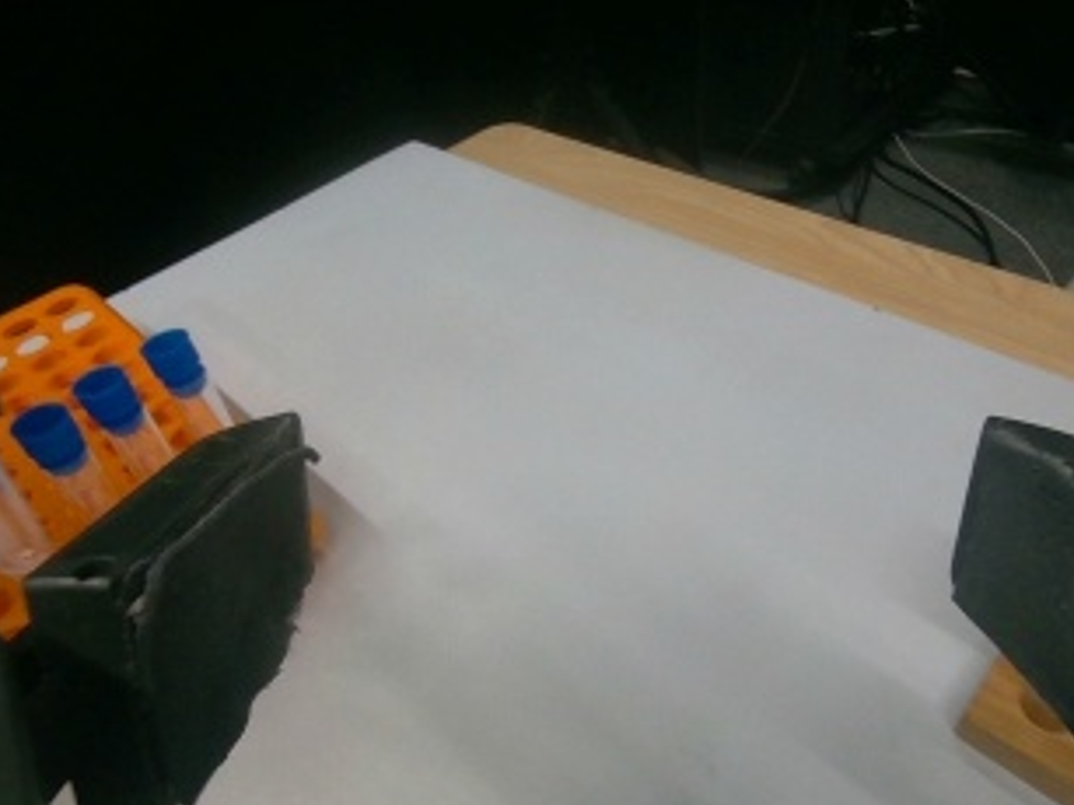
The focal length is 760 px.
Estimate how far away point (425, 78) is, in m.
1.369
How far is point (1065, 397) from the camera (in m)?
0.335
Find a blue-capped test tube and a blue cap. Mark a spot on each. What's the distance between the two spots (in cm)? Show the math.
Blue-capped test tube: at (106, 390), depth ≈ 23.3 cm
Blue cap: at (43, 428), depth ≈ 22.2 cm
Difference in the image plane ≈ 1.7 cm
Depth difference = 23.3 - 22.2 = 1.1 cm
Distance = √(difference in the image plane² + depth difference²) = √(1.7² + 1.1²) = 2.0 cm
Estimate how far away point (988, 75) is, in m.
1.737
